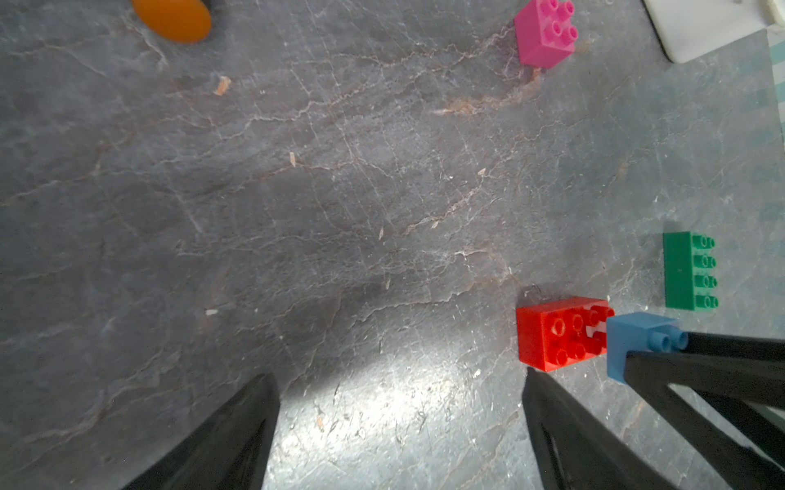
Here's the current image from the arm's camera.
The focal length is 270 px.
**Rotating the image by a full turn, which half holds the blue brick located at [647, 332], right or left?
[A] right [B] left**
[A] right

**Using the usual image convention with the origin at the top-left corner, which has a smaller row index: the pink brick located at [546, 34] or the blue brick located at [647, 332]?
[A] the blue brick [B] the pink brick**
[B] the pink brick

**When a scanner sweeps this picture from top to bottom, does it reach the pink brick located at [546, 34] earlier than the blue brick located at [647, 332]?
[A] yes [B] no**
[A] yes

